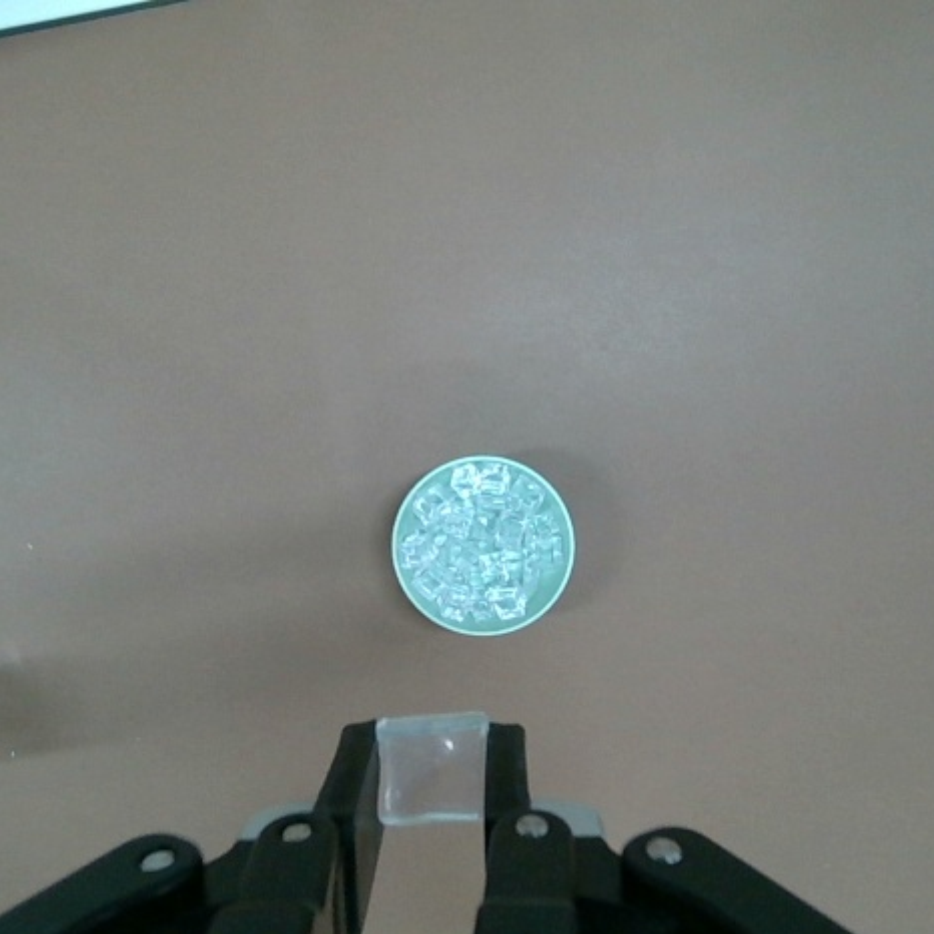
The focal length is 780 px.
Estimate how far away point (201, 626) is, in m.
0.634
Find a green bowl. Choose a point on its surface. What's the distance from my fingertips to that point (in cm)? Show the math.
Where the fingertips would meet: at (432, 766), depth ≈ 16.4 cm
Green bowl: at (552, 512), depth ≈ 57.8 cm
Ahead = object depth - fingertip depth = 57.8 - 16.4 = 41.4 cm
Right of the fingertips ≈ 6.2 cm
Down from the fingertips ≈ -3.9 cm
Distance = √(ahead² + right² + down²) = √(41.4² + 6.2² + (-3.9)²) = 42.0 cm
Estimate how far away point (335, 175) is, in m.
0.595
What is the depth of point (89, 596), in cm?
63.3
